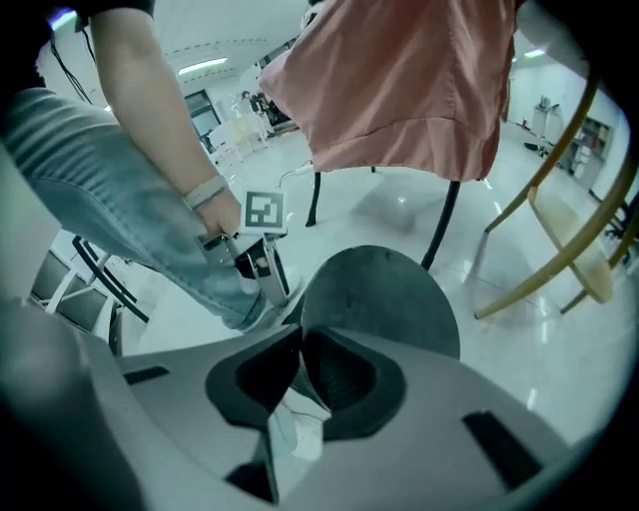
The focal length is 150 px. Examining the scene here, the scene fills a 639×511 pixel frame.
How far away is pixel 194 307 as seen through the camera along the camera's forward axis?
1.977 ft

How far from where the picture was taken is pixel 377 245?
53.3 centimetres

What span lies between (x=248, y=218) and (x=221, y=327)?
20.83 inches

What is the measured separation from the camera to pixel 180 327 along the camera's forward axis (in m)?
0.552

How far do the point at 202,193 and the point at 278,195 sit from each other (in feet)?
0.385

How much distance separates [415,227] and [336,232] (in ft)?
1.067

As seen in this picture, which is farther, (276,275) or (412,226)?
(412,226)

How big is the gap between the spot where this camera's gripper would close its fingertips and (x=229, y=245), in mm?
172

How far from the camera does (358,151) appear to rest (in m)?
0.323

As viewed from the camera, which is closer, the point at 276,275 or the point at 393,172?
the point at 276,275

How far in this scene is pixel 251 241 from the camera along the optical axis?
206 mm

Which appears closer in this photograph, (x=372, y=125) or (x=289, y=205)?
(x=372, y=125)

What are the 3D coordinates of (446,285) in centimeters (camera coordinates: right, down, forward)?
(41.0, 9.5, 37.0)

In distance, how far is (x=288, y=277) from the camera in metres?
0.545

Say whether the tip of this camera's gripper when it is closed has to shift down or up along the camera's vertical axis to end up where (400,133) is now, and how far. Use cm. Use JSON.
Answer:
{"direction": "up", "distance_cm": 29.5}

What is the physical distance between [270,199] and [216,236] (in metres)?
0.105

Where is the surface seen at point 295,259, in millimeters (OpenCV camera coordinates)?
(-73, 20, 595)

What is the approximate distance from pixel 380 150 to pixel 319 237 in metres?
0.404

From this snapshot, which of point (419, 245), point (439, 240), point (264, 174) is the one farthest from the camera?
point (264, 174)

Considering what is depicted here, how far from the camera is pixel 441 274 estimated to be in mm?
395

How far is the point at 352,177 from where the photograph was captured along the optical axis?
883 millimetres

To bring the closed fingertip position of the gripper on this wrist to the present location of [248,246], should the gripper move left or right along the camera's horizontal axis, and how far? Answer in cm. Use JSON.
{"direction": "left", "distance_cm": 8.6}

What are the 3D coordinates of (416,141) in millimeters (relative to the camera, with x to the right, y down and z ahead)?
(201, -221, 217)

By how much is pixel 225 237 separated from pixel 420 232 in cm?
63.3

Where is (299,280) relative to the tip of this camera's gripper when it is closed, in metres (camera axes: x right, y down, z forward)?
(-0.044, 0.040, 0.425)

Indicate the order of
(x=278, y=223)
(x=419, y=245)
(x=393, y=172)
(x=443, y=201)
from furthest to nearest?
(x=393, y=172), (x=443, y=201), (x=419, y=245), (x=278, y=223)

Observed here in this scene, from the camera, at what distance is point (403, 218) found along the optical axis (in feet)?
1.892
